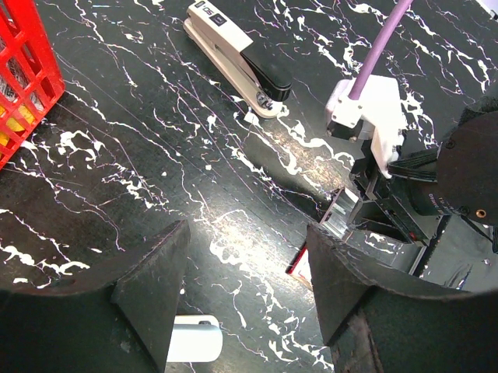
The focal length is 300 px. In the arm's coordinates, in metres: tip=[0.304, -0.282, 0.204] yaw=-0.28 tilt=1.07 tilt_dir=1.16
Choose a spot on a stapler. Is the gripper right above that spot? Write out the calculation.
Stapler: pixel (263, 81)
Where the gripper would land: (204, 238)
Gap right in the image ~ 0.050 m
Gap up in the image ~ 0.164 m
Image right, in the arm's axes = (cos(yaw), sin(yaw)) = (cos(-0.28), sin(-0.28)) = (0.961, -0.276)
Image up, in the arm's axes = (-sin(yaw), cos(yaw)) = (0.276, 0.961)
Move = gap right * image right + gap up * image up = 0.050 * (0.961, -0.276) + 0.164 * (0.276, 0.961) = (0.093, 0.144) m
Goal = tip + move = (0.304, -0.282) + (0.093, 0.144) = (0.397, -0.138) m
Distance to move = sqrt(0.093**2 + 0.144**2) = 0.171 m
Lined up (within 0.02 m)? 0.171 >= 0.02, so no
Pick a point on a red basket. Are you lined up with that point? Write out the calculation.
Red basket: pixel (32, 83)
Where the gripper would land: (204, 238)
Gap right in the image ~ -0.153 m
Gap up in the image ~ 0.119 m
Image right, in the arm's axes = (cos(yaw), sin(yaw)) = (cos(-0.28), sin(-0.28)) = (0.961, -0.276)
Image up, in the arm's axes = (-sin(yaw), cos(yaw)) = (0.276, 0.961)
Move = gap right * image right + gap up * image up = -0.153 * (0.961, -0.276) + 0.119 * (0.276, 0.961) = (-0.114, 0.157) m
Goal = tip + move = (0.304, -0.282) + (-0.114, 0.157) = (0.190, -0.125) m
Distance to move = sqrt((-0.114)**2 + 0.157**2) = 0.194 m
Lined up (within 0.02 m)? 0.194 >= 0.02, so no
